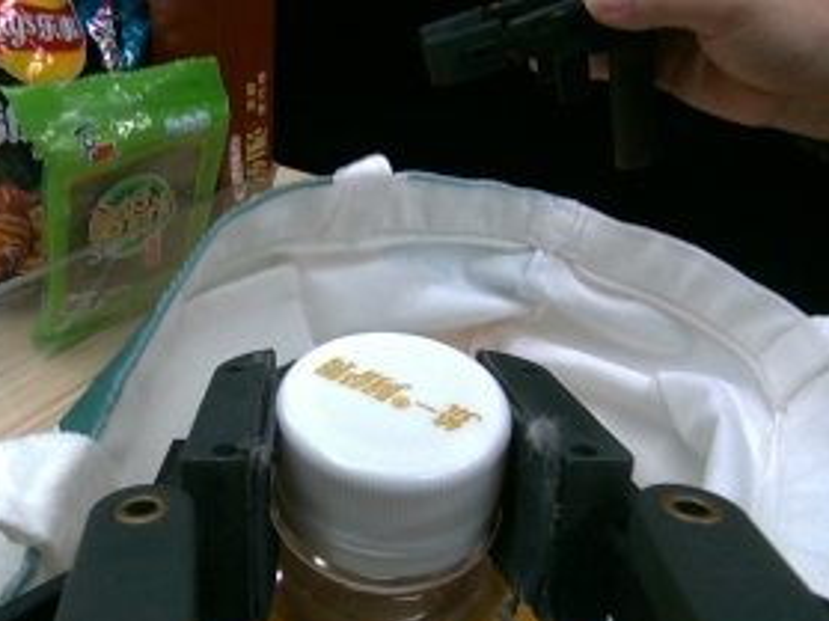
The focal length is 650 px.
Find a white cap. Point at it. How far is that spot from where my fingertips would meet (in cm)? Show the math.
Where the fingertips would meet: pixel (382, 393), depth ~ 11.2 cm
White cap: pixel (390, 405), depth ~ 8.4 cm
Ahead = object depth - fingertip depth = 8.4 - 11.2 = -2.8 cm
Right of the fingertips ~ -0.2 cm
Down from the fingertips ~ 0.0 cm
Distance = sqrt(ahead**2 + right**2 + down**2) = sqrt((-2.8)**2 + (-0.2)**2 + 0.0**2) = 2.8 cm
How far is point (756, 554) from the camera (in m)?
0.06
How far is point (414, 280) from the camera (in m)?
0.28
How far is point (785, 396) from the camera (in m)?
0.23
